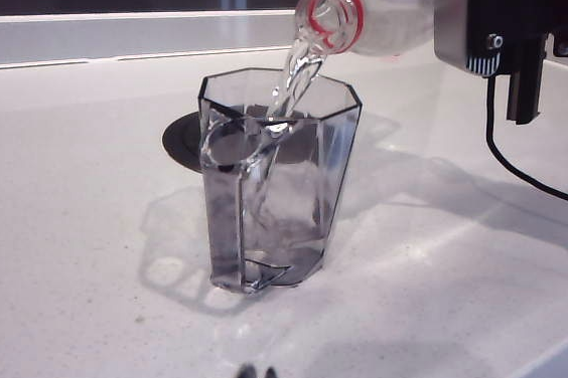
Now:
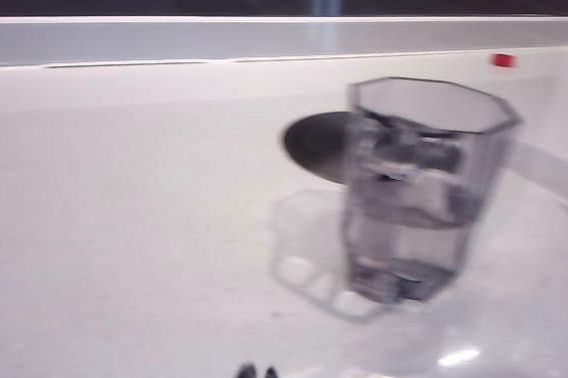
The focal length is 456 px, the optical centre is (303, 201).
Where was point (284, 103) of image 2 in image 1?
[168, 100]
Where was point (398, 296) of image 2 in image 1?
[265, 284]
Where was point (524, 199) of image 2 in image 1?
[398, 180]
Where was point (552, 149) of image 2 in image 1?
[427, 131]
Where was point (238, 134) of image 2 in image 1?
[114, 135]
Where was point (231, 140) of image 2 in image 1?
[106, 141]
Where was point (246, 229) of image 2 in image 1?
[114, 234]
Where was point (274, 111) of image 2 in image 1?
[157, 109]
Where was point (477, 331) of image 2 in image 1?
[344, 309]
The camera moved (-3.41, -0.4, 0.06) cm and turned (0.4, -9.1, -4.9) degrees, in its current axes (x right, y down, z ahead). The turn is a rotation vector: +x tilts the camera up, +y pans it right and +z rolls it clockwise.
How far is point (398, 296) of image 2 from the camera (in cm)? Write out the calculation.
Same point in image 1: (265, 284)
Lens distortion: small
With the camera's turn undone = (265, 284) rotated by (-0.4, 9.1, 4.9) degrees = (330, 287)
Parallax in x = 330 − 398 = -68 px
Pixels from centre = 330 − 303 = 27 px
Depth = (focal length × move right − pixels from centre × move ahead) ÷ parallax = (456 × (-3.41) − 27 × 0.06) ÷ (-68) = (-1554.96 − 1.62) ÷ (-68) = -1556.58 ÷ (-68) = 22.9 cm
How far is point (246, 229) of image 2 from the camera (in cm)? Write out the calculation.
Same point in image 1: (114, 234)
Lens distortion: small
With the camera's turn undone = (114, 234) rotated by (-0.4, 9.1, 4.9) degrees = (192, 223)
Parallax in x = 192 − 246 = -54 px
Pixels from centre = 192 − 303 = -111 px
Depth = (focal length × move right − pixels from centre × move ahead) ÷ parallax = (456 × (-3.41) − (-111) × 0.06) ÷ (-54) = (-1554.96 − (-6.66)) ÷ (-54) = -1548.3 ÷ (-54) = 28.7 cm
